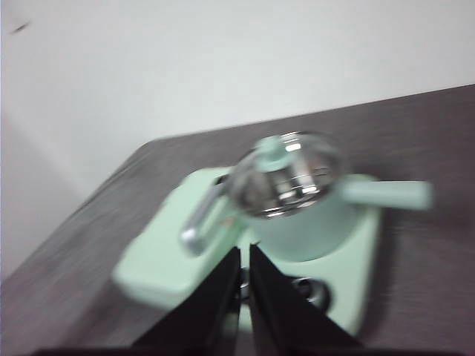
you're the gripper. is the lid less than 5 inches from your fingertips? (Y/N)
N
